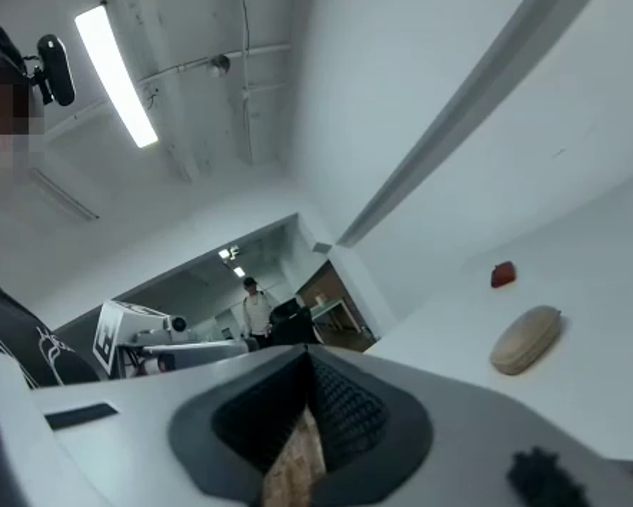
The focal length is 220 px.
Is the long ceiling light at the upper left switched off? No, the ceiling light is on.
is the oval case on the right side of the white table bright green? No, it's beige/tan.
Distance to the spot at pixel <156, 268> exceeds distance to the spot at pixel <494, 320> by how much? About 5.4 ft
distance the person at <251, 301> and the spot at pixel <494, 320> About 9.9 ft
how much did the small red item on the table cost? Can't tell from the photo.
